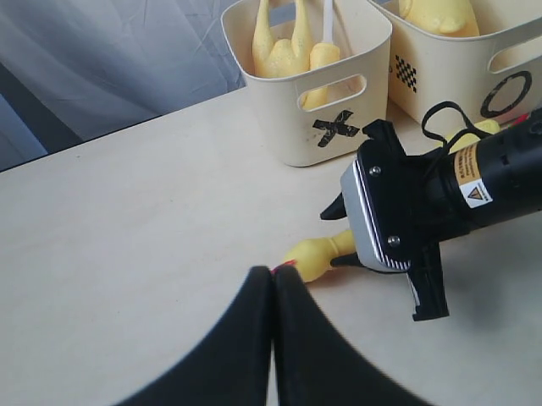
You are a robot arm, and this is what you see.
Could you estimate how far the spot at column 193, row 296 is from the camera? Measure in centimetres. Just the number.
44.4
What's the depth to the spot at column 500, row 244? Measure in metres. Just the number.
0.411
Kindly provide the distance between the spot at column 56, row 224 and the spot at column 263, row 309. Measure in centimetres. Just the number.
56.2
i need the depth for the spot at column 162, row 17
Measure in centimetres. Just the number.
75.0
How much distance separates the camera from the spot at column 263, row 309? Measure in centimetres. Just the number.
9.0
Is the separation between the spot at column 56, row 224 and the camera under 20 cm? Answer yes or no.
no
